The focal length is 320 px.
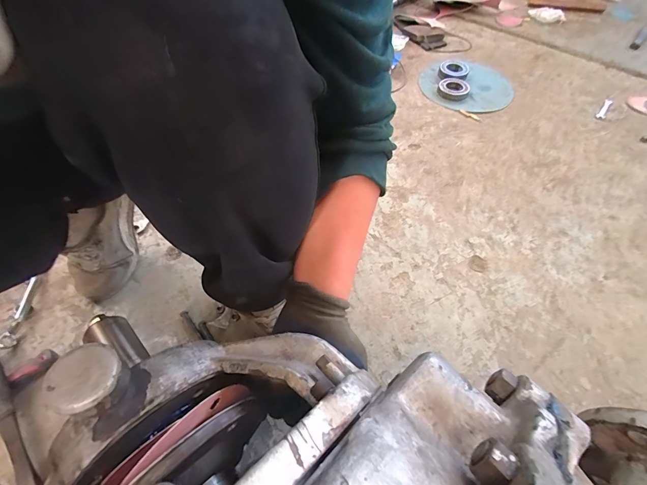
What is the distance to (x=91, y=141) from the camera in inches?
7.33

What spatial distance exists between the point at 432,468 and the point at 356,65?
281 millimetres

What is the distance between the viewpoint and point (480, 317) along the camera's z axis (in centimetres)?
62.1

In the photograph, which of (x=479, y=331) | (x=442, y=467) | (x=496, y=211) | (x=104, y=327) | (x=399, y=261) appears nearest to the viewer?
(x=442, y=467)

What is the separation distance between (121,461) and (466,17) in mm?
1647

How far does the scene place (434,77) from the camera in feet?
3.510

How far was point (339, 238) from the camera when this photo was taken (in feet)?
1.166

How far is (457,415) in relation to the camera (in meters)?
0.226

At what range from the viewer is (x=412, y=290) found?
0.648 metres

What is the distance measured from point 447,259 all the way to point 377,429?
0.558 meters

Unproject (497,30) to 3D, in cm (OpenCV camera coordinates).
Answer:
(66.2, -80.5, 121.2)

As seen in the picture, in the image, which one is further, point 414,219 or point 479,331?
point 414,219

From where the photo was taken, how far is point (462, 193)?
31.21 inches

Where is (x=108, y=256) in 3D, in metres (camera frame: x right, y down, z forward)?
(-0.406, 0.026, 0.602)

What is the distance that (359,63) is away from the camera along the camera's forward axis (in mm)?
253

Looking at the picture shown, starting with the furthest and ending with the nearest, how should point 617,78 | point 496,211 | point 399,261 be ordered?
point 617,78 > point 496,211 > point 399,261

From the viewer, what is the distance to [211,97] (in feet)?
0.484

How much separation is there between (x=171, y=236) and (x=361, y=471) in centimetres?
23.5

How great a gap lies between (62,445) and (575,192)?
1.002 metres

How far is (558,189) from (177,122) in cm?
90.8

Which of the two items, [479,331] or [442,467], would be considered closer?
[442,467]

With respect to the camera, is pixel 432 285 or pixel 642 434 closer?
pixel 642 434

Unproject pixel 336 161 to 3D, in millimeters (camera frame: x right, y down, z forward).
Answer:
(13, -83, 327)
